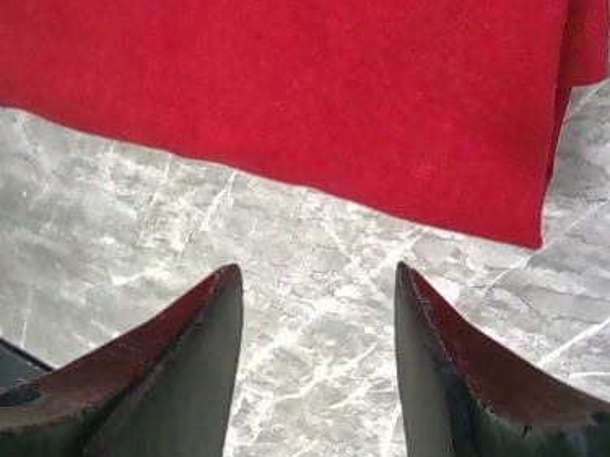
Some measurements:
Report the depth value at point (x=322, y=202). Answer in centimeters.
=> 28 cm.
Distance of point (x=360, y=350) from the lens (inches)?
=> 12 in.
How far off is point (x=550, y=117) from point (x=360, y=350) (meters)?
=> Close to 0.15 m.
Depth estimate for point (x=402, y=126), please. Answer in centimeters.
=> I'd say 22 cm.
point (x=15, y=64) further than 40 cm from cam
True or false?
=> false
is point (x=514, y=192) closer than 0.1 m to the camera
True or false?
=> false
